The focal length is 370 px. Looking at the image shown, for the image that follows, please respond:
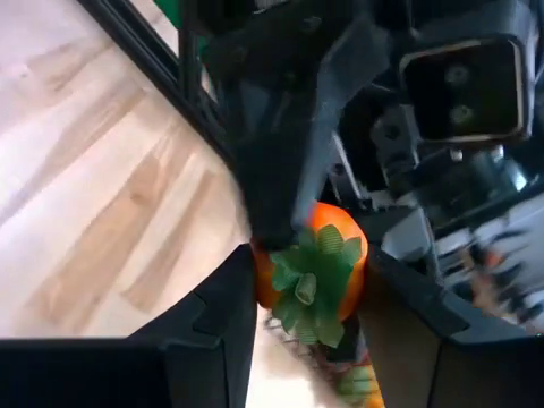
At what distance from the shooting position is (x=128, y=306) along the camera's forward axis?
30.2 cm

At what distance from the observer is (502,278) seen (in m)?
3.81

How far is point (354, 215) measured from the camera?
170 mm

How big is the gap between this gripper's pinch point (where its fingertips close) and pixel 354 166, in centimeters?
7.4

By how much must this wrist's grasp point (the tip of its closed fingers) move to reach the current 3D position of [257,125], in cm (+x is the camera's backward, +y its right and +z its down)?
(-0.4, -1.7, -4.2)

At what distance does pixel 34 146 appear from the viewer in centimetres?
30.1

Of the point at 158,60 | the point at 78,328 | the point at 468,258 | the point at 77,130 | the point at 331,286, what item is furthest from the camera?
the point at 468,258

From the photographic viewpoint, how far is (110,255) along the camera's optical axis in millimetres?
311

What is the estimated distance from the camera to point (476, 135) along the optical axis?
0.16 metres

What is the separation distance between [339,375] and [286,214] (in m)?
0.47

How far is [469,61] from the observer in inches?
5.53

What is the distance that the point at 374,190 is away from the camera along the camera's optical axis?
17.7cm

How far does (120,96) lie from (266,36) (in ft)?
1.17

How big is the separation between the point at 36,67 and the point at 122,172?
0.398 feet

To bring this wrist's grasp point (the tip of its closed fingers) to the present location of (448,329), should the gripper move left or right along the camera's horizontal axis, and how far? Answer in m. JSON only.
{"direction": "right", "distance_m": 0.017}

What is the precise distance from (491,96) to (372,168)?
56 mm

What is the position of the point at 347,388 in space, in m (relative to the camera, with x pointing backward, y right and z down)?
(-0.480, 0.099, 0.241)

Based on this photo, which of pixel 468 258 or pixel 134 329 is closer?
pixel 134 329

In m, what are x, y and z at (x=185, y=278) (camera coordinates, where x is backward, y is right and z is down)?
(-0.369, -0.086, 0.074)

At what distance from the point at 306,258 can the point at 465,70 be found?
0.359 ft

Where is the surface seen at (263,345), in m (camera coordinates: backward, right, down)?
(-0.416, -0.009, 0.159)

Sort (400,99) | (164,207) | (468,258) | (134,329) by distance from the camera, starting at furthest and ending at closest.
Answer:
(468,258) → (164,207) → (134,329) → (400,99)

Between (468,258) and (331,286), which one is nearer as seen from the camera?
(331,286)

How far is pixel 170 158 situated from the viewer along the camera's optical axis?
1.450ft

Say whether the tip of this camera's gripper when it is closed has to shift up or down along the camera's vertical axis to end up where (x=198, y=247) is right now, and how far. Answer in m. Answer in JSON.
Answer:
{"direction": "down", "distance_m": 0.030}

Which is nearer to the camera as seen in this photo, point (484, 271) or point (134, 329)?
point (134, 329)

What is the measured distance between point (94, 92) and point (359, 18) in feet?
1.17
